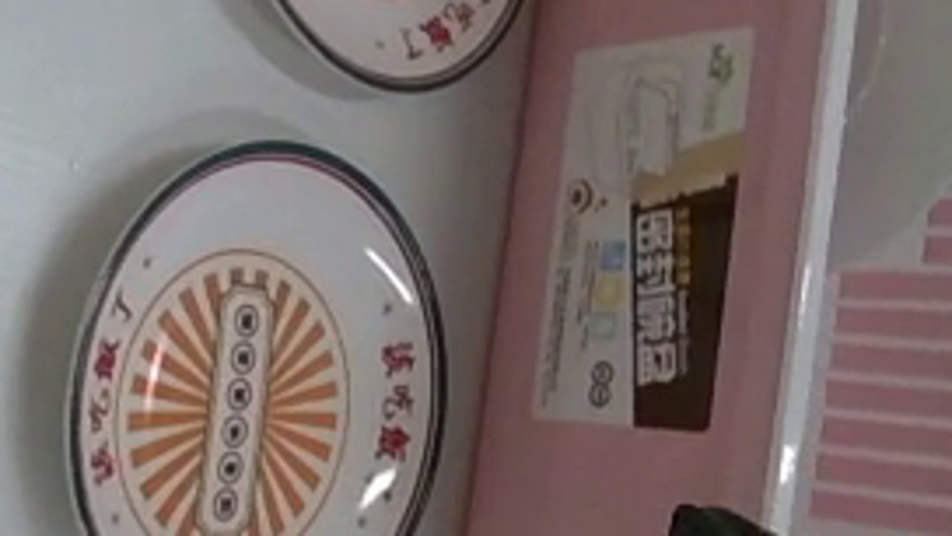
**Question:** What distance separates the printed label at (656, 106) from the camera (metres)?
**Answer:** 0.521 m

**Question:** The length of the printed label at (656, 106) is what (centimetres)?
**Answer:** 14.8 cm

